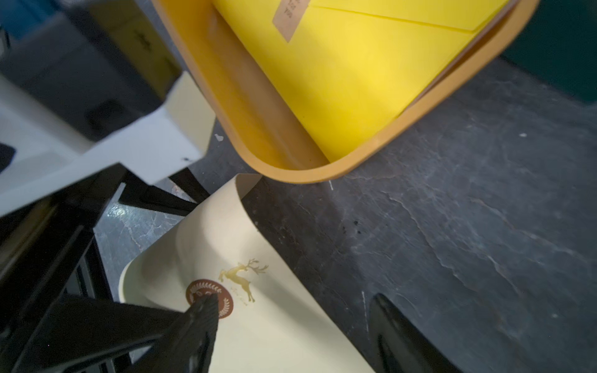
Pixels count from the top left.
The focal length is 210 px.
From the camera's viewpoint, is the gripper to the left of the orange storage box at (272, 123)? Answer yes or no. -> no
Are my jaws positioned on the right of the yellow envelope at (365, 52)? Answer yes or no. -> no
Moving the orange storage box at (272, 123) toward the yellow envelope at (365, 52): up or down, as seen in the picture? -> up
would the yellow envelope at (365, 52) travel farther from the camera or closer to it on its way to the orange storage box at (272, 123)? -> farther
